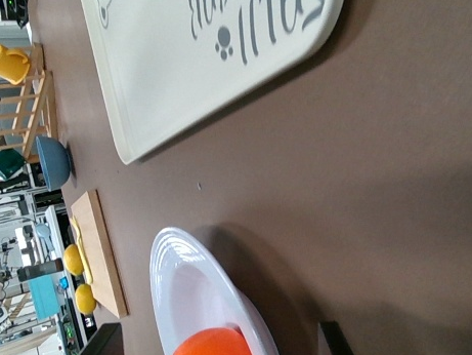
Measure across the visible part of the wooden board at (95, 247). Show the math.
True size ≈ 23.9 cm
Opposite edges: (82, 196), (113, 314)
Apparent size = √((113 − 82)² + (314 − 196)²) = 122 px
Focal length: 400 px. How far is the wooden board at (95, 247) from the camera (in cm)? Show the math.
Depth = focal length × true size / apparent size = 400 × 23.9 / 122 = 78.4 cm
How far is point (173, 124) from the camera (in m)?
0.328
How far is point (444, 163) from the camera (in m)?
0.138
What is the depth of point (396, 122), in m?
0.151
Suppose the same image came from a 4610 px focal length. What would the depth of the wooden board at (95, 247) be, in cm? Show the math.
Depth = focal length × true size / apparent size = 4610 × 23.9 / 122 = 903.1 cm
